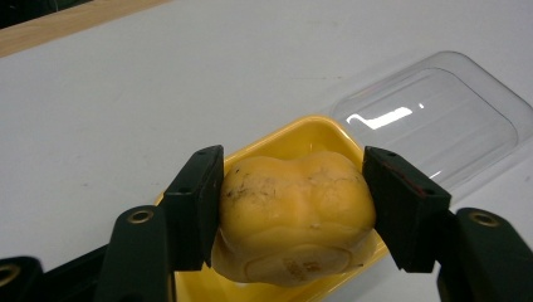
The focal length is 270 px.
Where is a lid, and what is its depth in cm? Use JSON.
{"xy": [438, 113], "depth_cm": 21.7}
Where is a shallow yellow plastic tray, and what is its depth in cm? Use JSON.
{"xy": [313, 135], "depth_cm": 18.1}
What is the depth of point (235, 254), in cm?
8.3
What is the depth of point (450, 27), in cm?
26.3
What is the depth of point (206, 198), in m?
0.075
